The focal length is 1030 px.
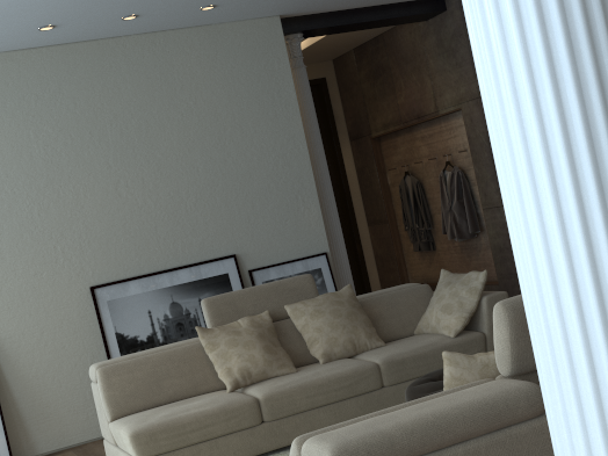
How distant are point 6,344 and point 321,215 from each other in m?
2.71

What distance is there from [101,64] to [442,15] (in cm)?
335

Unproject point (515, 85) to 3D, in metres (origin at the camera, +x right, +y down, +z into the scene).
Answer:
(0.21, -0.14, 1.02)

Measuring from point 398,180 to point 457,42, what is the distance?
2212 millimetres

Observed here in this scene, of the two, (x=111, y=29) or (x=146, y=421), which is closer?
(x=146, y=421)

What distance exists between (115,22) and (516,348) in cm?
499

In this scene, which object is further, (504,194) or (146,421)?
(146,421)

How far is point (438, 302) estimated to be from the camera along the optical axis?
6.75 metres

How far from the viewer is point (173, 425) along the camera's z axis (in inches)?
227

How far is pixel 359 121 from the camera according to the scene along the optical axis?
11.6 meters

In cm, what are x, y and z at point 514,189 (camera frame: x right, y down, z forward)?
(21, -4, 105)

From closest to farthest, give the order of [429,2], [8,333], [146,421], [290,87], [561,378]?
[561,378], [146,421], [8,333], [290,87], [429,2]

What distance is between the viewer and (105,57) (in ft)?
26.2

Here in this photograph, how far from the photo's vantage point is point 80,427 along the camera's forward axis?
774 centimetres

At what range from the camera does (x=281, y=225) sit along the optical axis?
8.44m

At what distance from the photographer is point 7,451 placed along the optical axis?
7.38 meters

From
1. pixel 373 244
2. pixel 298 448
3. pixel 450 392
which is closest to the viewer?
pixel 298 448

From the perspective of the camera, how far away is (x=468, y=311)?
21.5 ft

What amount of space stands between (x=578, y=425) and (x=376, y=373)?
207 inches

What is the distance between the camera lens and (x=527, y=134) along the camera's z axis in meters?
1.02

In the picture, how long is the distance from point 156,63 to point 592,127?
24.2 feet

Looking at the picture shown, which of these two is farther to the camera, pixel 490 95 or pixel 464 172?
pixel 464 172

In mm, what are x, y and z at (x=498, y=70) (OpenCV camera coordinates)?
(197, -160, 1037)
